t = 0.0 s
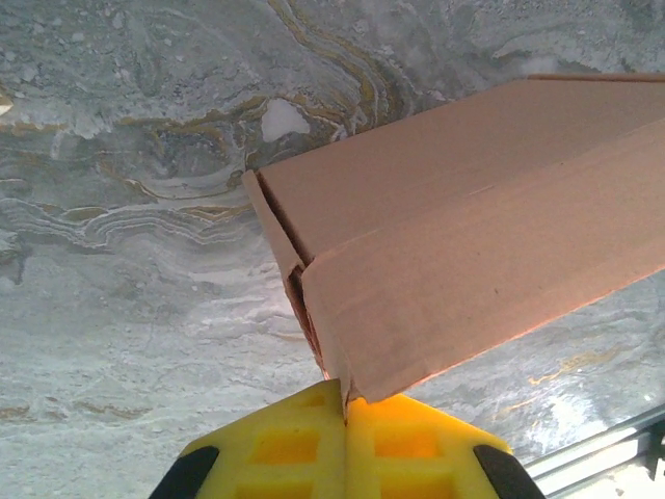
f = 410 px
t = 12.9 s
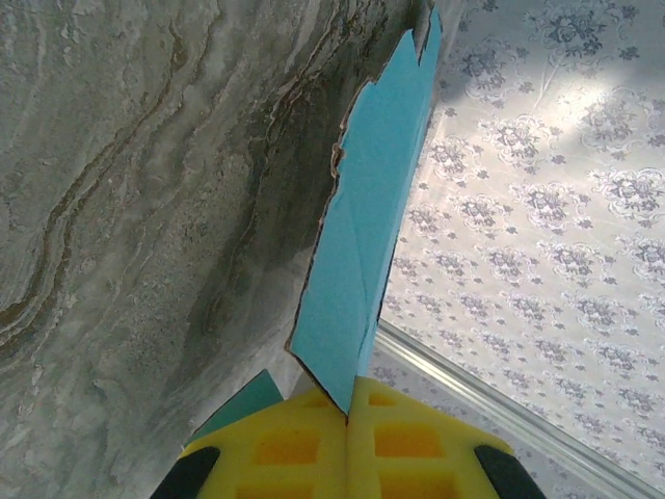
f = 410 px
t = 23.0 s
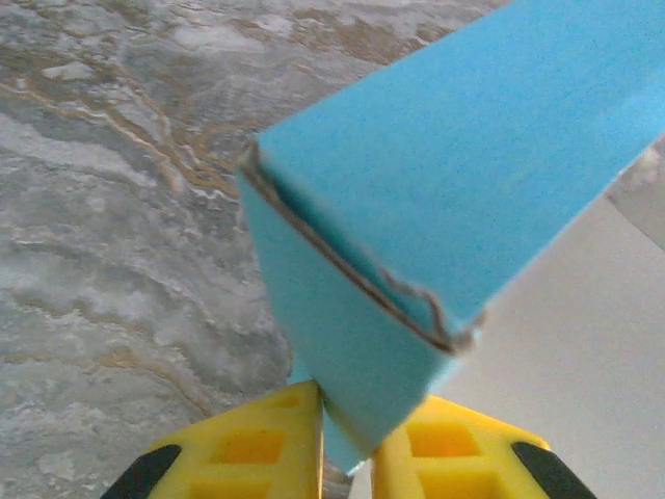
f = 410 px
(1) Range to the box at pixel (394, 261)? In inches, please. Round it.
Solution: 2 inches
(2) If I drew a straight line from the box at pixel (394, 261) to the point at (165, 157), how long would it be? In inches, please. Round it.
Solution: 6 inches
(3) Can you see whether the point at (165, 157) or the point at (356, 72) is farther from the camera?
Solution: the point at (356, 72)
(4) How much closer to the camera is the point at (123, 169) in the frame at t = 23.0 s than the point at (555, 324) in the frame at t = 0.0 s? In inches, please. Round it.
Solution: 5 inches
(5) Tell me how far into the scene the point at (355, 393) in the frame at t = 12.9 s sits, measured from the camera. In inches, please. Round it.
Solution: 3 inches
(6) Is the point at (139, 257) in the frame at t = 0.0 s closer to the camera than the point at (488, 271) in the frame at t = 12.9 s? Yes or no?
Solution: yes
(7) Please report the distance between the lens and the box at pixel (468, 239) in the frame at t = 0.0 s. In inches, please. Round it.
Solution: 3 inches
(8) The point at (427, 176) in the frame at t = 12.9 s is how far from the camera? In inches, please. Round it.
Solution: 22 inches
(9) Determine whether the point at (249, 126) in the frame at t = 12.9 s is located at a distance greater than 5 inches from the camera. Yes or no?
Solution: yes
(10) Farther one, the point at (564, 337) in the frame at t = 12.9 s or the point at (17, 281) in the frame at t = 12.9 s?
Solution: the point at (564, 337) in the frame at t = 12.9 s
